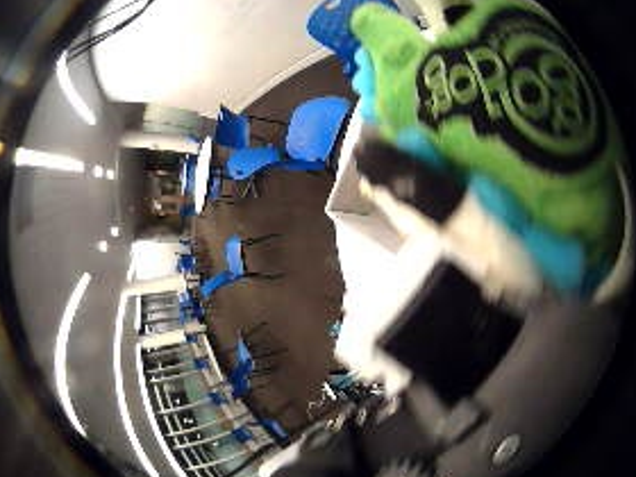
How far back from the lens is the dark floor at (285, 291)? approx. 204 cm
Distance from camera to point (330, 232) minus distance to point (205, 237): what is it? approx. -295 cm
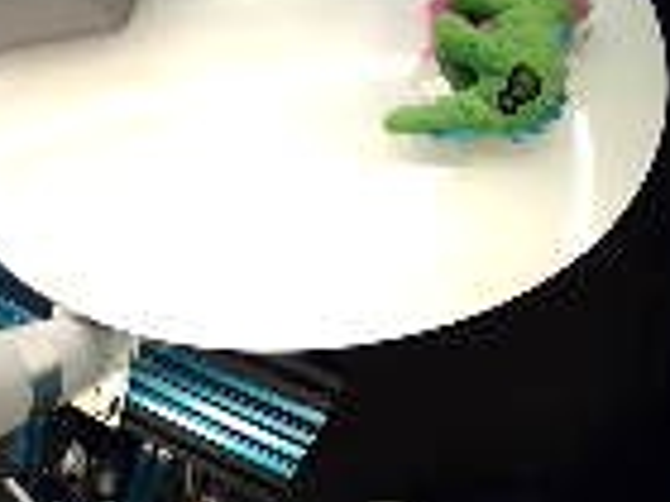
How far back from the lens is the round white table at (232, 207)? approx. 33 cm
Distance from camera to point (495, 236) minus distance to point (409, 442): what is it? approx. -71 cm
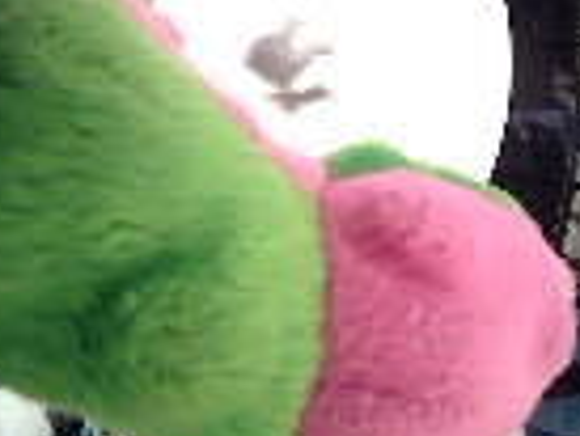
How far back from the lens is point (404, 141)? approx. 45 cm
